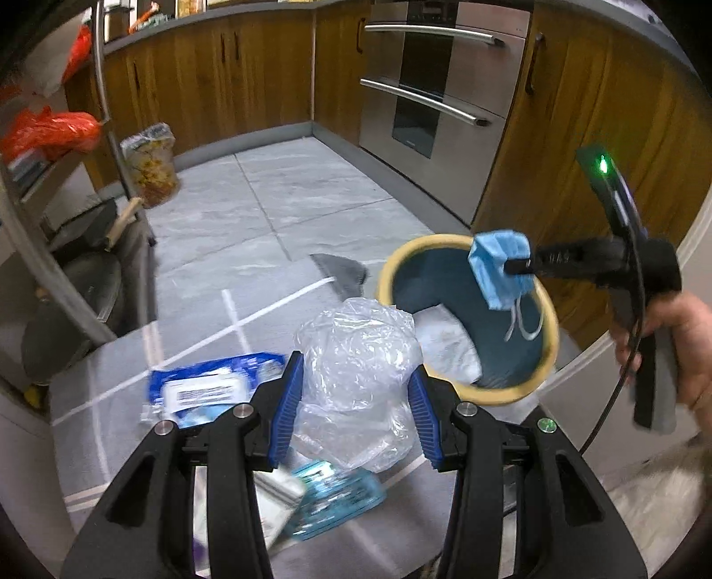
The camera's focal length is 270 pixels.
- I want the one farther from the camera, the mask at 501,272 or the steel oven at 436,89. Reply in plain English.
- Between the mask at 501,272 and the steel oven at 436,89, the greater distance from the camera belongs to the steel oven.
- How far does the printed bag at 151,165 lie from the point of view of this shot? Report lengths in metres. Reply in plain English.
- The distance from the camera to the printed bag at 151,165 is 0.751 m.
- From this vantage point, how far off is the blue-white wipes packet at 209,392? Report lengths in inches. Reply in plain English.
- The blue-white wipes packet at 209,392 sits 9.1 in from the camera.
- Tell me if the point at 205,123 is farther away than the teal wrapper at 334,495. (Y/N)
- Y
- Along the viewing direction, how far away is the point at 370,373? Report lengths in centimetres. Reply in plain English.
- Relative to the camera, the point at 370,373 sits at a depth of 10.4 cm.
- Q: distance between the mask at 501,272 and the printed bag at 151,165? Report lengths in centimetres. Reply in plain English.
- The printed bag at 151,165 lies at a distance from the mask at 501,272 of about 114.7 cm.
